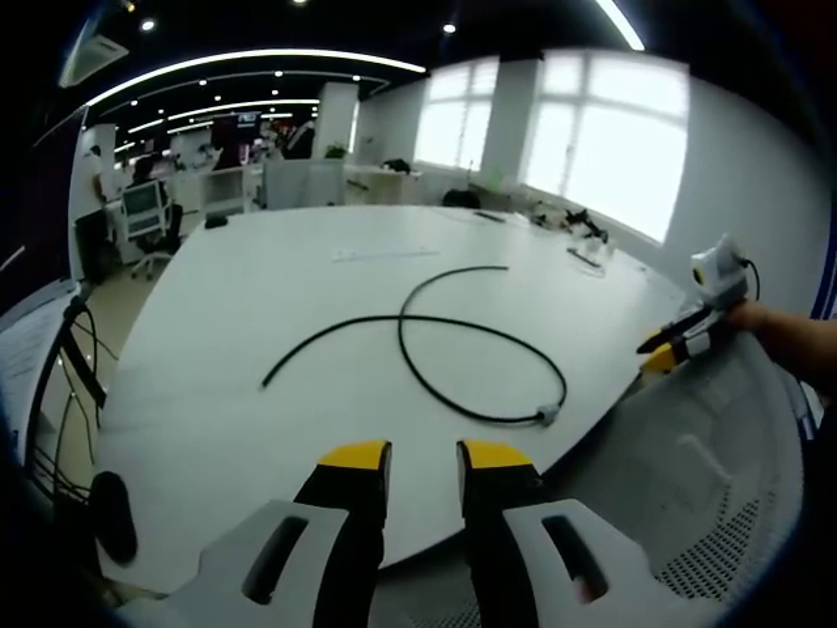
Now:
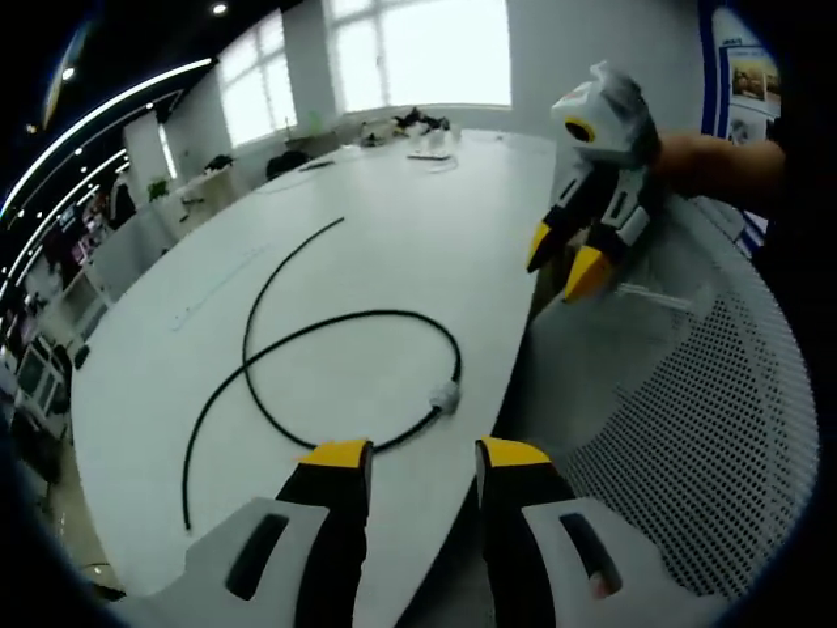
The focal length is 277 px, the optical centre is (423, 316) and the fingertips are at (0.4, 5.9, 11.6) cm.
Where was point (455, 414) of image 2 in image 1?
[548, 428]
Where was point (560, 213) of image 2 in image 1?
[671, 326]
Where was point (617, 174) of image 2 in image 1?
[710, 312]
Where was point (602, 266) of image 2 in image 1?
[669, 355]
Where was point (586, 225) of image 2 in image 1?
[678, 336]
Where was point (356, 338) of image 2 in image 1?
[494, 347]
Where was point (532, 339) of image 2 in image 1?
[616, 413]
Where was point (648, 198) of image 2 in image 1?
[716, 330]
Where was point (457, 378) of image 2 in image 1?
[560, 405]
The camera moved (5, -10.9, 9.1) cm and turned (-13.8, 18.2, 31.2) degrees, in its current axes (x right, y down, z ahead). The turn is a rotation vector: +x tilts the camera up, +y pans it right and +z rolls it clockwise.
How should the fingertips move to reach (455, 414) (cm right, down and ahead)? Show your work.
Same point in image 1: (548, 428)
Lens distortion: significant, but it mostly cancels in the depth
With the camera's turn undone = (548, 428) rotated by (13.8, -18.2, -31.2) degrees = (470, 304)
Shift in y = 304 - 414 = -110 px
Pixels from centre = 304 - 316 = -12 px
Depth = (focal length * move down - pixels from centre * move ahead) / shift = (277 * (-10.9) - (-12) * 9.1) / (-110) = (-3019.3 - (-109.2)) / (-110) = -2910.1 / (-110) = 26.5 cm
Right of the camera: about 3.3 cm
Down from the camera: about 9.8 cm
Offset = (right, down, depth) - fingertips = (3.3, 9.8, 26.5) - (0.4, 5.9, 11.6) = (2.9, 3.9, 14.9) cm
If I closed now, would that point be between the fingertips? no
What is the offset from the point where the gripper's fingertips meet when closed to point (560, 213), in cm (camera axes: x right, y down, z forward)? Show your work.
Same point in image 1: (671, 326)
Lens distortion: too large to triangulate
Estimated depth: about 21.6 cm
Right of the camera: about 12.4 cm
Down from the camera: about -9.3 cm
Offset = (right, down, depth) - fingertips = (12.4, -9.3, 21.6) - (0.4, 5.9, 11.6) = (12.0, -15.2, 10.0) cm
If I closed now, would that point be between the fingertips? no
